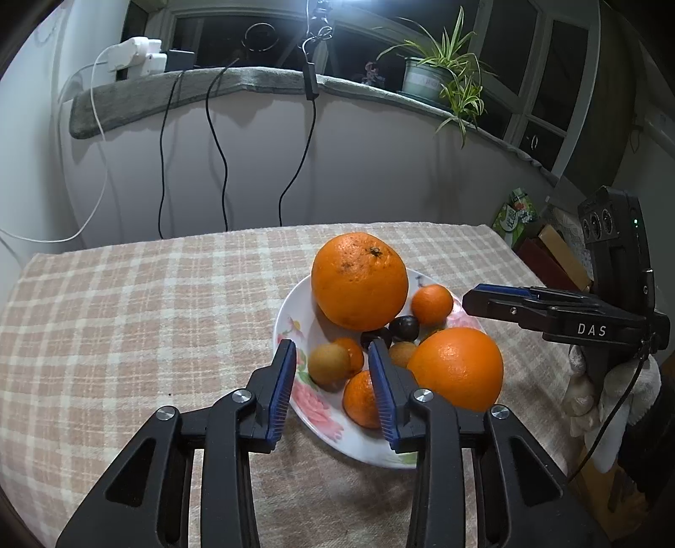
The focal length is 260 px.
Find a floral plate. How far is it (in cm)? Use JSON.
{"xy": [291, 321], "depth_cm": 17.8}
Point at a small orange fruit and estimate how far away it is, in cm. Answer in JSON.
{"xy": [352, 353], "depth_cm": 17.3}
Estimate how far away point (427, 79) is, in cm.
42.7
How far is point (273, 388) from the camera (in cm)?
8.4
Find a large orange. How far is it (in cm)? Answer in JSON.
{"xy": [360, 281], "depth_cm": 16.3}
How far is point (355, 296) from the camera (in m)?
0.164
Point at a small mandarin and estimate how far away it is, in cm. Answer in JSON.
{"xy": [431, 304], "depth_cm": 19.6}
